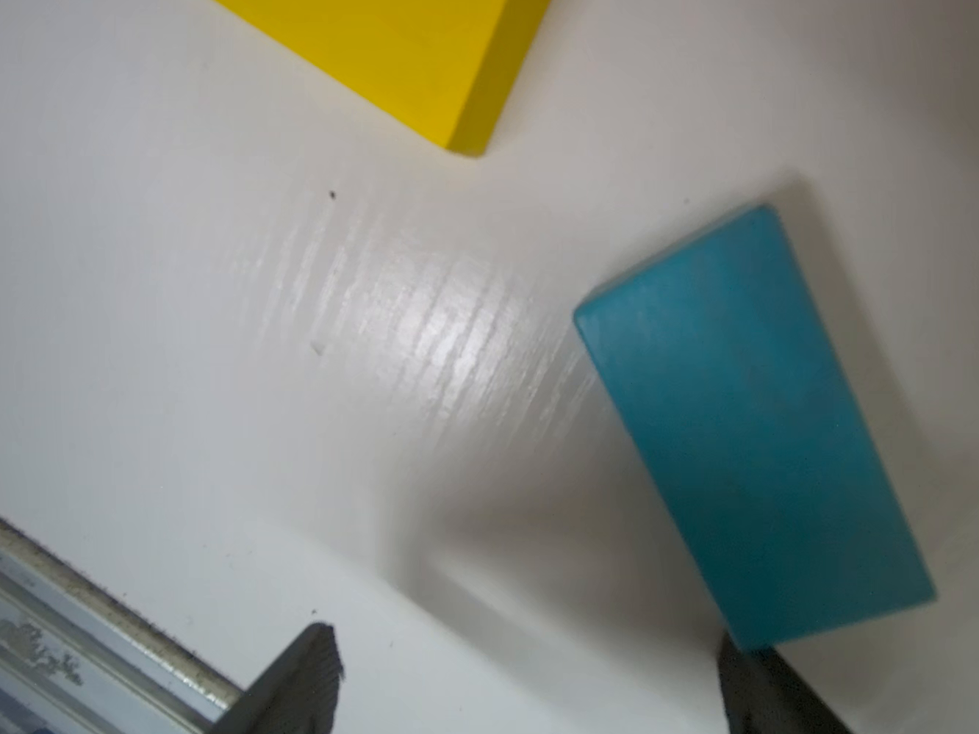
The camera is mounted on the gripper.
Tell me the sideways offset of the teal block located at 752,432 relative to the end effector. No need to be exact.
Roughly 4 cm to the right.
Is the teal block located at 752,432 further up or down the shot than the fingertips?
The teal block located at 752,432 is further up in the shot.
